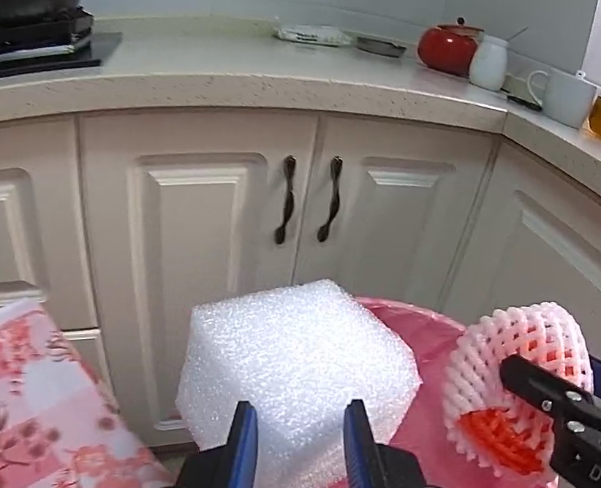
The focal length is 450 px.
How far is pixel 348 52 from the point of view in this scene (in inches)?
36.07

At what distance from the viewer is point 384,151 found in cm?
61.9

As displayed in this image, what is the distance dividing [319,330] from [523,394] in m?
0.109

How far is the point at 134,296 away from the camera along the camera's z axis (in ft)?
2.026

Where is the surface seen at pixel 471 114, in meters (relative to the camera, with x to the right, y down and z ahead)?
(0.238, -0.189, 0.590)

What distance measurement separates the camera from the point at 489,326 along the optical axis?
0.700 feet

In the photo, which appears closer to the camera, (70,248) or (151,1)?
(70,248)

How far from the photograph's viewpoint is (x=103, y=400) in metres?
0.320

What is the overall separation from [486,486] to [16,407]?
0.392 metres

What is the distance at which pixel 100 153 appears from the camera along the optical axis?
0.497 m

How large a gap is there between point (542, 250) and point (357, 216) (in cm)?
27.8

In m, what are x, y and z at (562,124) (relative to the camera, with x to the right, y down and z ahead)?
(0.435, -0.215, 0.650)

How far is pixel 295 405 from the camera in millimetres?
129

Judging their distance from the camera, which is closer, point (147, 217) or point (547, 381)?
point (547, 381)

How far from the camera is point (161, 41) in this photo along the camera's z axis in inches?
29.68

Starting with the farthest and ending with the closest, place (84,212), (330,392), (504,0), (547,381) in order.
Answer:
(504,0) → (84,212) → (547,381) → (330,392)

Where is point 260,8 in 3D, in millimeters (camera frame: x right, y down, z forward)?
(-94, -574, 985)

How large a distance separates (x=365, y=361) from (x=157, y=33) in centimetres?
96.4

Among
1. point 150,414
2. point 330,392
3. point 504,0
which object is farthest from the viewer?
point 504,0

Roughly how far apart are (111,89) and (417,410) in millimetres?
453

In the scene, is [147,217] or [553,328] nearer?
[553,328]

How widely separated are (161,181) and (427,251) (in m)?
0.445

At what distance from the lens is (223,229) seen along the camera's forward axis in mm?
607
